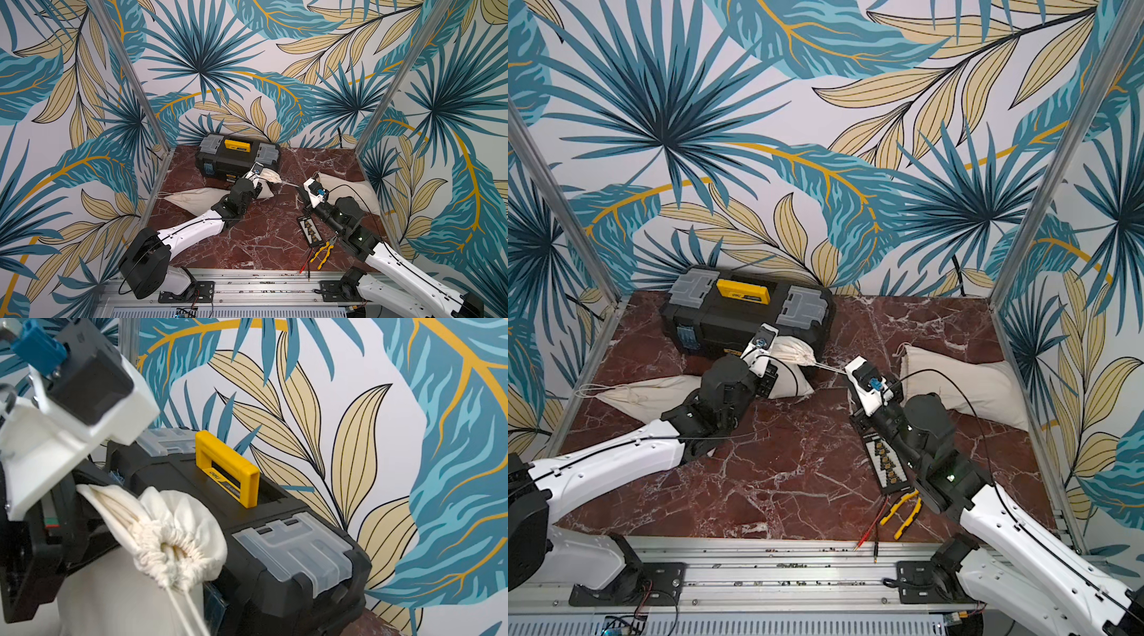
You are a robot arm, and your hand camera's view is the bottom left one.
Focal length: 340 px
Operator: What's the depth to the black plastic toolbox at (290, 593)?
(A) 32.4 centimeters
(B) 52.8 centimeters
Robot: A
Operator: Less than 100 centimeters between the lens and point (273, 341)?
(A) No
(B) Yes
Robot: B
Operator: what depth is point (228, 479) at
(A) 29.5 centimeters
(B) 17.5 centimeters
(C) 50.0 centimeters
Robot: C
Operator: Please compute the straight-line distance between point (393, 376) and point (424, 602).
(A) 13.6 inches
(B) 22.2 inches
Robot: A
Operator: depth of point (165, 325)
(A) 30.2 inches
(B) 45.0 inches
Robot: A
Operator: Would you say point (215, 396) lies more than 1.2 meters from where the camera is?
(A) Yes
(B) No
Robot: B
